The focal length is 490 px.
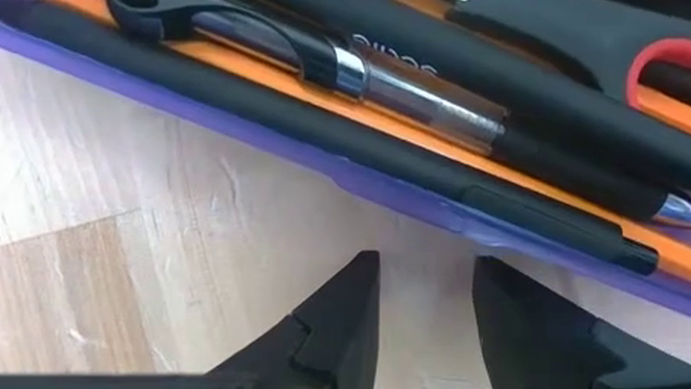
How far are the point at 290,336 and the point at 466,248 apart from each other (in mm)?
46

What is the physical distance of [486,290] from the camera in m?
0.09

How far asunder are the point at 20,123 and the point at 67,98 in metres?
0.01

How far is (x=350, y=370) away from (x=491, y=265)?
41mm

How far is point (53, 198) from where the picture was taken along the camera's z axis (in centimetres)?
9.8

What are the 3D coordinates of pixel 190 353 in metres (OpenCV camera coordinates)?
(-0.030, 0.031, 0.098)

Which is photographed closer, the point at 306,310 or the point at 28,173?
the point at 306,310

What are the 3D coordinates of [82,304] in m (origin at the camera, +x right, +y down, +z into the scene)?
(-0.051, 0.021, 0.099)

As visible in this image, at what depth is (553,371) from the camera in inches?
2.62

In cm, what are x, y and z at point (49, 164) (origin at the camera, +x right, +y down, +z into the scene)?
(-5.7, -0.6, 9.8)

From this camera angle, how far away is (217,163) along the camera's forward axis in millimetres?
96

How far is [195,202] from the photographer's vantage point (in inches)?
3.81

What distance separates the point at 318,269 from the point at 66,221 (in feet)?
0.16

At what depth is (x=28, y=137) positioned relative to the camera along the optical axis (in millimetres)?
98

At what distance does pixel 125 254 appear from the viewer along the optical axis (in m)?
0.10

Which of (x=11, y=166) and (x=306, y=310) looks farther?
(x=11, y=166)

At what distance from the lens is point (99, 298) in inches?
3.89

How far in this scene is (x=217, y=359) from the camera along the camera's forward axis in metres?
0.10

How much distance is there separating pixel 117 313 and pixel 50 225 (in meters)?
0.02

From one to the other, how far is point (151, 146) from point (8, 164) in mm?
27

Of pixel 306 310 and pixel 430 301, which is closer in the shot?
pixel 306 310
